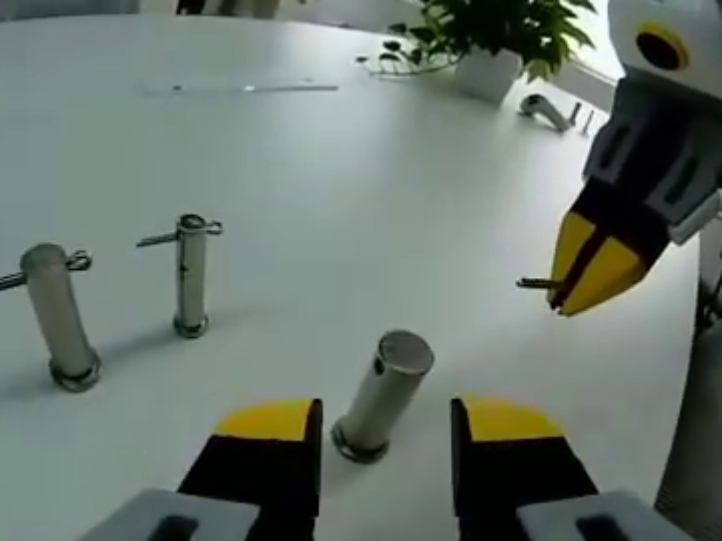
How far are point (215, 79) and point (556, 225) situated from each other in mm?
465

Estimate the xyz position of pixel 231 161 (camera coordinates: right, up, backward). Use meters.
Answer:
(-0.111, 0.091, -0.341)

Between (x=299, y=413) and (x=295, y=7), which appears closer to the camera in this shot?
(x=299, y=413)

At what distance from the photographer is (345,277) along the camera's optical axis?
26.4cm

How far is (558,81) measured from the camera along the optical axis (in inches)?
84.18

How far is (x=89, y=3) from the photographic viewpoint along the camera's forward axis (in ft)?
2.30

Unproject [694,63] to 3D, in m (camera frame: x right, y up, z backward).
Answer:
(0.137, 0.080, -0.117)

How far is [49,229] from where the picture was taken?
0.699 ft

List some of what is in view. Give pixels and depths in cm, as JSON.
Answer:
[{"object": "bare pin", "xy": [382, 393], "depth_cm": 14.4}]

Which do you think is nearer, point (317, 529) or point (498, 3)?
point (317, 529)

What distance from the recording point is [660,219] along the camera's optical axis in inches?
6.30

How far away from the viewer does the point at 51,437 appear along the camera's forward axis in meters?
0.13

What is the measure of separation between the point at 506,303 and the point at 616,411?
11.0 cm

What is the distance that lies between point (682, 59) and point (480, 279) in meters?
0.21

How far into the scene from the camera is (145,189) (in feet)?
0.90

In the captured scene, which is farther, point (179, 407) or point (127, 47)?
point (127, 47)

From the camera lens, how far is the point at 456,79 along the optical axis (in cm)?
85.9

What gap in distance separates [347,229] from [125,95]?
31.5 centimetres
